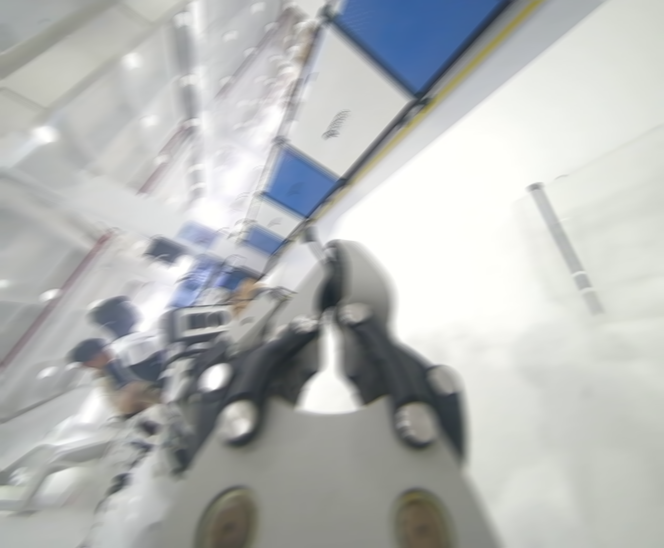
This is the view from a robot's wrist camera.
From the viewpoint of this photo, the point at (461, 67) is 180.5 cm away.
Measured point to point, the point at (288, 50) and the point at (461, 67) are 577.8 cm apart.
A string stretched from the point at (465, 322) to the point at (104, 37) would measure 610.7 cm.
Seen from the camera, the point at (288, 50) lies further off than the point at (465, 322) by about 546.9 cm.
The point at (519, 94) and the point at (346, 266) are 36.9 cm apart.
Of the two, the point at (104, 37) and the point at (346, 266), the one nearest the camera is the point at (346, 266).
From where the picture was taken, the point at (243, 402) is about 5.9 cm away.
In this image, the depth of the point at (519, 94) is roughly 30.2 cm.
